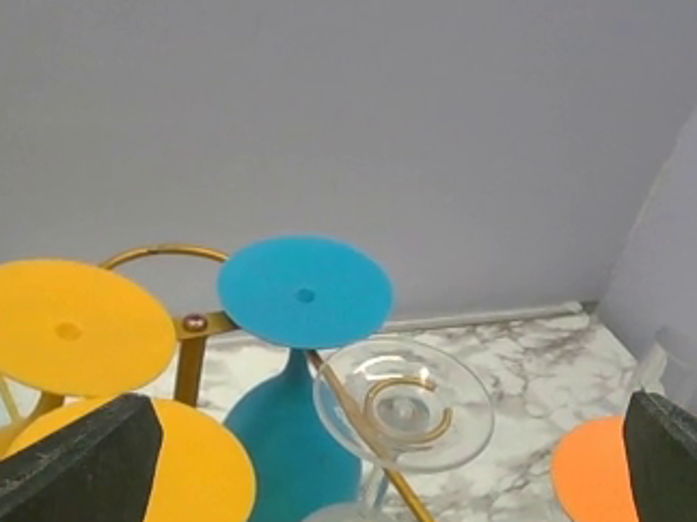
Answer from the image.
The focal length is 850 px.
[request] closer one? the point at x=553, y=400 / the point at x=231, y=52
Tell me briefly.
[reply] Closer: the point at x=231, y=52
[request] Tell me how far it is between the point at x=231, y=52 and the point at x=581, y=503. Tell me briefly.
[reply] 51 cm
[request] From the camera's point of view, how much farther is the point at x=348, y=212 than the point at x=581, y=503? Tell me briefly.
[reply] 56 cm behind.
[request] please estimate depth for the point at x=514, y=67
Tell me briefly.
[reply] 81 cm or so.
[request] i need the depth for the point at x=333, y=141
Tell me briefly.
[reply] Somewhere near 78 cm.
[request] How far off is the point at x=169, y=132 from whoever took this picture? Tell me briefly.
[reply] The depth is 71 cm.
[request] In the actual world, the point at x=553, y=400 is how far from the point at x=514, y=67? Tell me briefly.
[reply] I get 35 cm.
